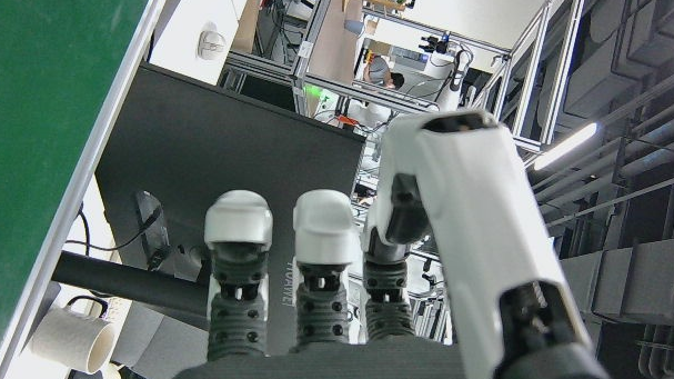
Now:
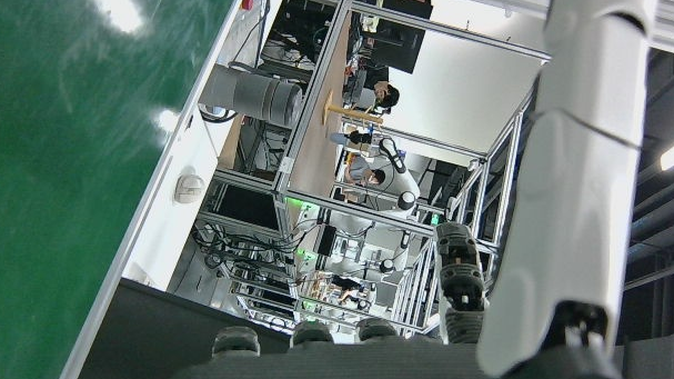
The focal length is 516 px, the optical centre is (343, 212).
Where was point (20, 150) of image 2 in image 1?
out of view
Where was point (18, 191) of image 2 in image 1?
out of view
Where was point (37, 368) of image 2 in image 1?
[113, 19]
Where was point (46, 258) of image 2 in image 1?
out of view
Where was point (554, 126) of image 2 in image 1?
moved
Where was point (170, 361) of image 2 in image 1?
[205, 150]
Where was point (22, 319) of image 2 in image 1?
out of view
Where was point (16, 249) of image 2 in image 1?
out of view
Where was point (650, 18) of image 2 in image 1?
out of view
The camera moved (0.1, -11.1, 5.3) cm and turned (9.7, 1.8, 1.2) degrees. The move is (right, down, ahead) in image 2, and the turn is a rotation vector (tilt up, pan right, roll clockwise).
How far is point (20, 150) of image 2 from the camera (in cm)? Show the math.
Match in image 1: out of view, so can't triangulate
Estimated depth ≈ 16.8 cm
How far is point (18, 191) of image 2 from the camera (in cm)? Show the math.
Match in image 1: out of view, so can't triangulate
Estimated depth ≈ 17.1 cm
